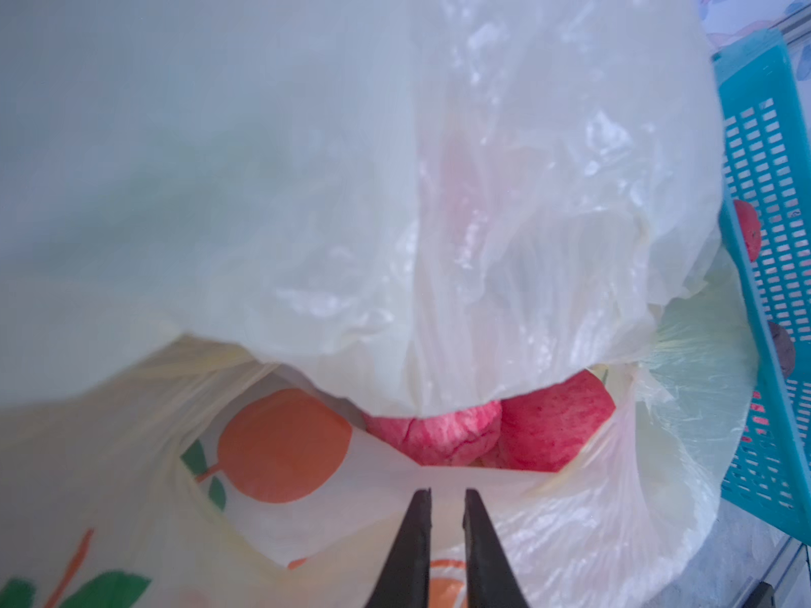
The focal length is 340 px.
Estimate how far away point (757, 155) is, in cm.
34.5
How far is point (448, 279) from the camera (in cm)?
6.4
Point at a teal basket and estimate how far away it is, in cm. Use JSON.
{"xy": [787, 478], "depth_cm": 23.3}
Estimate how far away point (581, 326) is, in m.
0.083
